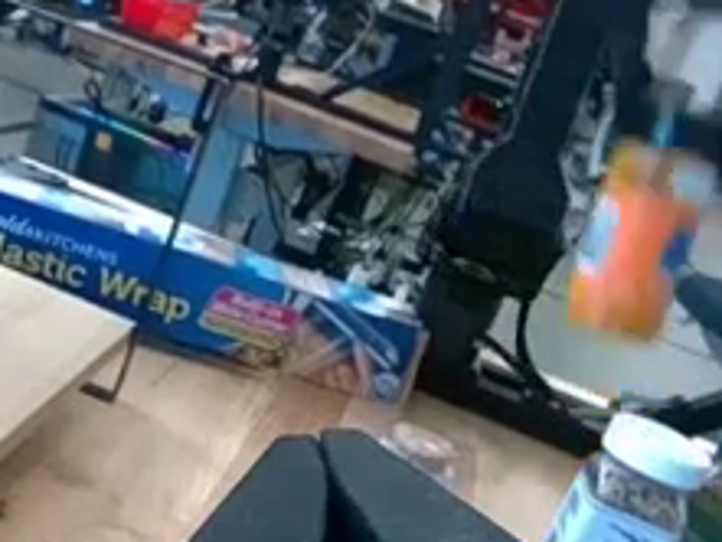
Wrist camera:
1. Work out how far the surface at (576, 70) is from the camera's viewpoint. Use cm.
About 71.8 centimeters
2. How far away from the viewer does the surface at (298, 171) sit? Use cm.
About 268.7 centimeters
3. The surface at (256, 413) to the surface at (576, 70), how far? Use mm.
About 309 millimeters
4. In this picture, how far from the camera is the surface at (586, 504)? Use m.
About 0.481 meters
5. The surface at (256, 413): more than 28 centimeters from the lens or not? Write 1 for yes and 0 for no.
1
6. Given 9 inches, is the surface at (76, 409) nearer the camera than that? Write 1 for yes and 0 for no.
0
